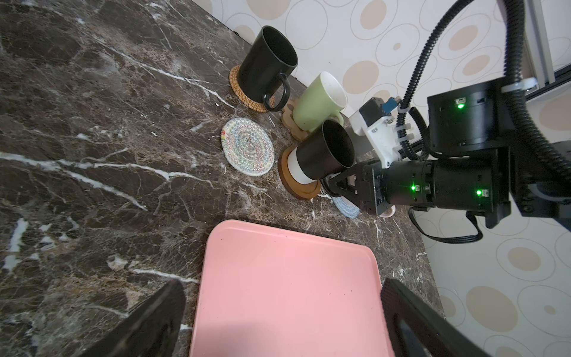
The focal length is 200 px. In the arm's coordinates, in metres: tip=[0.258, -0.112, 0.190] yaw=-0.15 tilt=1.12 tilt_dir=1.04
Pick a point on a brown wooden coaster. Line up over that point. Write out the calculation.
Brown wooden coaster: at (301, 189)
Where the gripper would land: (179, 299)
Error right in the picture ≈ 0.178 m
Error up in the picture ≈ 0.174 m
Picture right, in the arm's axes = (cos(yaw), sin(yaw)) = (cos(-0.15), sin(-0.15)) = (0.989, -0.149)
Picture up, in the arm's axes = (-sin(yaw), cos(yaw)) = (0.149, 0.989)
Move = error right × picture right + error up × picture up = 0.178 × (0.989, -0.149) + 0.174 × (0.149, 0.989) = (0.202, 0.146) m
Target = tip + move = (0.258, -0.112) + (0.202, 0.146) = (0.460, 0.034) m
Distance to move = √(0.202² + 0.146²) = 0.249 m
Lined up before the move (within 0.02 m)? 0.249 ≥ 0.02, so no
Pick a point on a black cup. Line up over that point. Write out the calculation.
Black cup: at (324, 151)
Where the gripper would land: (179, 299)
Error right in the picture ≈ 0.144 m
Error up in the picture ≈ 0.190 m
Picture right, in the arm's axes = (cos(yaw), sin(yaw)) = (cos(-0.15), sin(-0.15)) = (0.989, -0.149)
Picture up, in the arm's axes = (-sin(yaw), cos(yaw)) = (0.149, 0.989)
Move = error right × picture right + error up × picture up = 0.144 × (0.989, -0.149) + 0.190 × (0.149, 0.989) = (0.171, 0.166) m
Target = tip + move = (0.258, -0.112) + (0.171, 0.166) = (0.429, 0.054) m
Distance to move = √(0.171² + 0.166²) = 0.238 m
Lined up before the move (within 0.02 m)? 0.238 ≥ 0.02, so no
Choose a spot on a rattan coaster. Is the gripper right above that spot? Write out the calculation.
Rattan coaster: at (238, 89)
Where the gripper would land: (179, 299)
Error right in the picture ≈ 0.027 m
Error up in the picture ≈ 0.336 m
Picture right, in the arm's axes = (cos(yaw), sin(yaw)) = (cos(-0.15), sin(-0.15)) = (0.989, -0.149)
Picture up, in the arm's axes = (-sin(yaw), cos(yaw)) = (0.149, 0.989)
Move = error right × picture right + error up × picture up = 0.027 × (0.989, -0.149) + 0.336 × (0.149, 0.989) = (0.077, 0.328) m
Target = tip + move = (0.258, -0.112) + (0.077, 0.328) = (0.335, 0.216) m
Distance to move = √(0.077² + 0.328²) = 0.337 m
Lined up (within 0.02 m)? 0.337 ≥ 0.02, so no
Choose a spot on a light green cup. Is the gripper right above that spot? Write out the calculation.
Light green cup: at (315, 103)
Where the gripper would land: (179, 299)
Error right in the picture ≈ 0.164 m
Error up in the picture ≈ 0.326 m
Picture right, in the arm's axes = (cos(yaw), sin(yaw)) = (cos(-0.15), sin(-0.15)) = (0.989, -0.149)
Picture up, in the arm's axes = (-sin(yaw), cos(yaw)) = (0.149, 0.989)
Move = error right × picture right + error up × picture up = 0.164 × (0.989, -0.149) + 0.326 × (0.149, 0.989) = (0.211, 0.298) m
Target = tip + move = (0.258, -0.112) + (0.211, 0.298) = (0.469, 0.186) m
Distance to move = √(0.211² + 0.298²) = 0.365 m
Lined up (within 0.02 m)? 0.365 ≥ 0.02, so no
